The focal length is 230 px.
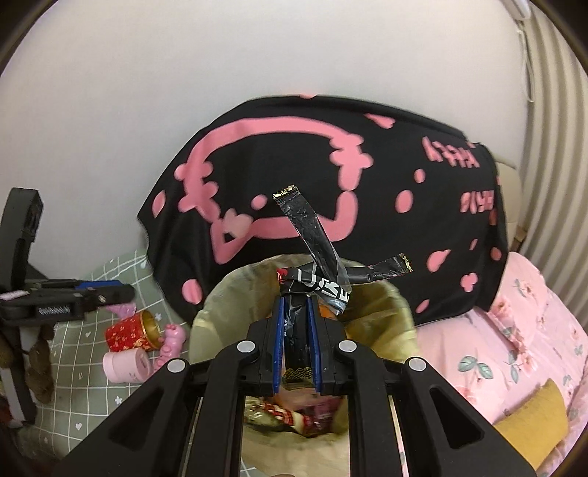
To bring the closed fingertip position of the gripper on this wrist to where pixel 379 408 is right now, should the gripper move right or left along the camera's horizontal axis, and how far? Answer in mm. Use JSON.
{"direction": "right", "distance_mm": 21}

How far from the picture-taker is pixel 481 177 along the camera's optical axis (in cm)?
48.0

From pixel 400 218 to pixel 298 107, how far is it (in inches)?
10.49

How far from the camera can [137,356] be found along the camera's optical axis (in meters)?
0.234

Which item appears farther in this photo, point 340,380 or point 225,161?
point 225,161

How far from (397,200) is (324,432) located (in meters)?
0.370

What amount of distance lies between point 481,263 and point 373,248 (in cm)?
58.3

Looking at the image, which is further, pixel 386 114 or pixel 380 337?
pixel 386 114

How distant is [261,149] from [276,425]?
0.352 m

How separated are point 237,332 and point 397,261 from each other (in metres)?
0.206

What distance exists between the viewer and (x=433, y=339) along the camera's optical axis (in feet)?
1.530

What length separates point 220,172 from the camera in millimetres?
322

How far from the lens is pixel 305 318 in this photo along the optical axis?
0.110 metres

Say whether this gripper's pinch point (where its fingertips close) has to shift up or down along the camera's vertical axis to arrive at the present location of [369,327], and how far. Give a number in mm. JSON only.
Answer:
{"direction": "down", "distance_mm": 54}

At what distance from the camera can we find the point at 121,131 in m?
0.267

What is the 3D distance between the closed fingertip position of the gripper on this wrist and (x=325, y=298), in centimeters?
1.9

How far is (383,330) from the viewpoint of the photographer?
0.697 ft

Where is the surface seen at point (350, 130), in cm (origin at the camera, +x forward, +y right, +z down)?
(34.1, 9.5, -19.7)

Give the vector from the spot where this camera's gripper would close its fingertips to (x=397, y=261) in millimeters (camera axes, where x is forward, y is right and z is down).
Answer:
(20, 72, -26)

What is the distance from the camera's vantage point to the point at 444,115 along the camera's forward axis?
482 mm

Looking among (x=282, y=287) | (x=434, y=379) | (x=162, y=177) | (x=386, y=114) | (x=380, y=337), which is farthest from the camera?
(x=386, y=114)

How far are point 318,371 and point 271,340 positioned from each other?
0.024m

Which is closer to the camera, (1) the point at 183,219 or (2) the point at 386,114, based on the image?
(1) the point at 183,219

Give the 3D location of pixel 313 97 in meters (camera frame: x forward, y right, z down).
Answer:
(0.335, 0.034, -0.263)

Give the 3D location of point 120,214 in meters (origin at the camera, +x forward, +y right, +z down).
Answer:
(0.340, -0.334, -0.062)

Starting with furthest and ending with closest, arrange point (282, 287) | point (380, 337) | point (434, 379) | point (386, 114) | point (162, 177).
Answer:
point (386, 114), point (162, 177), point (380, 337), point (282, 287), point (434, 379)

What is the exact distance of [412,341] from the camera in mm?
166
